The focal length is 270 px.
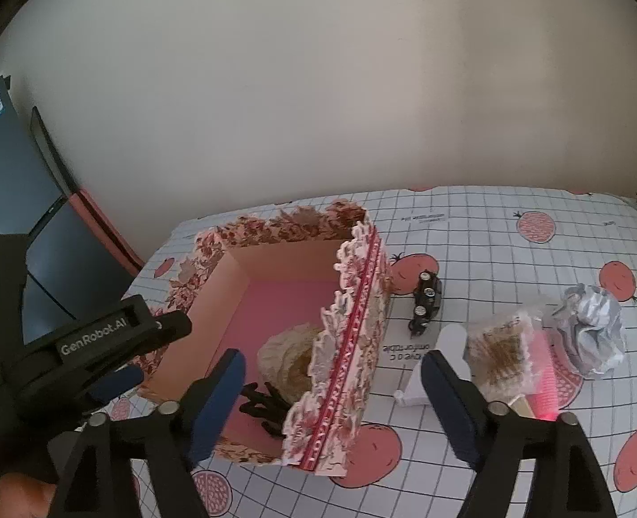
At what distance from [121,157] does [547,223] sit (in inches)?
46.67

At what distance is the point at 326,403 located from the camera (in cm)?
16.3

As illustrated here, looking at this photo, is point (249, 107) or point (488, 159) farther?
point (249, 107)

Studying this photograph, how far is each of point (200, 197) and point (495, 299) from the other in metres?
0.787

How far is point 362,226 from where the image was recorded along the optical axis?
243mm

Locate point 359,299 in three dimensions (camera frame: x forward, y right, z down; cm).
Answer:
(21.8, 3.3, 3.2)

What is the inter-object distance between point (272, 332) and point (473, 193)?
37.8 centimetres

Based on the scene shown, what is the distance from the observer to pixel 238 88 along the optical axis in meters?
0.475

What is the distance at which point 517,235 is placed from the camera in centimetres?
29.9

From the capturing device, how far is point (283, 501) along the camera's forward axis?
181mm

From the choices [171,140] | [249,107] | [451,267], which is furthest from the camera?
[171,140]

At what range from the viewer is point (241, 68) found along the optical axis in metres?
0.441

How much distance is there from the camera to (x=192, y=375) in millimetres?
304

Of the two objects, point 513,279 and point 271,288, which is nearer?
point 513,279

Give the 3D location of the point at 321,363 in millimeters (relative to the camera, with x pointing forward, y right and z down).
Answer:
(164, 1, 66)

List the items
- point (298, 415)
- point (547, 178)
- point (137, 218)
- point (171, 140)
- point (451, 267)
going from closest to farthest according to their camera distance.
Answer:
1. point (298, 415)
2. point (451, 267)
3. point (547, 178)
4. point (171, 140)
5. point (137, 218)

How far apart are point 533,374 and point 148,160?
1010mm

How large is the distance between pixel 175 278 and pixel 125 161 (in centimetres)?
79.4

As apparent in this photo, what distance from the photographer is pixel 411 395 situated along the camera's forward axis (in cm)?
20.4

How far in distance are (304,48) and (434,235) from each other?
15.63 inches

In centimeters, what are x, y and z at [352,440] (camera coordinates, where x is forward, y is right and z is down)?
(19.9, 2.9, 15.8)

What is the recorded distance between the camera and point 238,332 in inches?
14.02

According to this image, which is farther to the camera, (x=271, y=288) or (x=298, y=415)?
(x=271, y=288)
